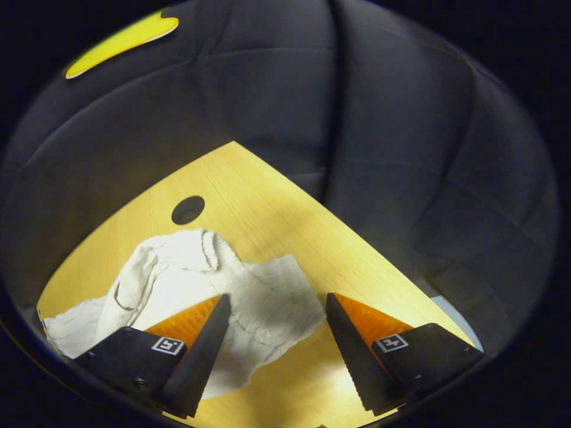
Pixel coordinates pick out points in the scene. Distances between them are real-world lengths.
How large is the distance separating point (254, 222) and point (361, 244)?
0.405ft

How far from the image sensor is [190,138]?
30.1 centimetres

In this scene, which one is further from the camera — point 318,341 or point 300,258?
point 300,258

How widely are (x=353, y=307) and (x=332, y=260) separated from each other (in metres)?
0.07

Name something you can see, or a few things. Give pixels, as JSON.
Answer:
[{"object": "trousers", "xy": [263, 297]}]

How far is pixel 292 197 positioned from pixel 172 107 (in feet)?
0.91

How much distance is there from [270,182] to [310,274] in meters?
0.15

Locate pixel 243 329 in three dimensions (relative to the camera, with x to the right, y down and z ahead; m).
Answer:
(-0.033, 0.108, 0.127)

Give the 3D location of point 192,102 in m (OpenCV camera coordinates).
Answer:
(-0.161, -0.228, 0.254)

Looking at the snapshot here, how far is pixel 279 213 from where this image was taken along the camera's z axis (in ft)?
0.74

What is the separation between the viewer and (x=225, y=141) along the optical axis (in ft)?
1.15

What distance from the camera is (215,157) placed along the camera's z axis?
12.95 inches

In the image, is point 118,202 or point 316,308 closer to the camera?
point 316,308

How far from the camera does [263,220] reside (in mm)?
221

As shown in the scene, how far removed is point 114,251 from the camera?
0.729 feet

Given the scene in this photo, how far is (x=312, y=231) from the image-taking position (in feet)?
0.67

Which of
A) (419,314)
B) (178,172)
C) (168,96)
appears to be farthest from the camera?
(178,172)

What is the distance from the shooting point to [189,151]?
0.32 meters
